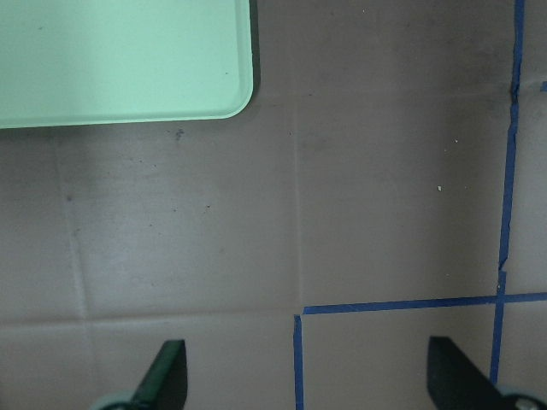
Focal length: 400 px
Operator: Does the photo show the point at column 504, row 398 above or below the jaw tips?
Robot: below
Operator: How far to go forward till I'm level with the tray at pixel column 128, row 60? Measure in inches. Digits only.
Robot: 9.9
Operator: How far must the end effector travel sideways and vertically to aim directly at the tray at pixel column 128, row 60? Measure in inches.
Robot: 6.3 left / 7.0 up
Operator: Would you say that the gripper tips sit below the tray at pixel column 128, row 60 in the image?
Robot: yes
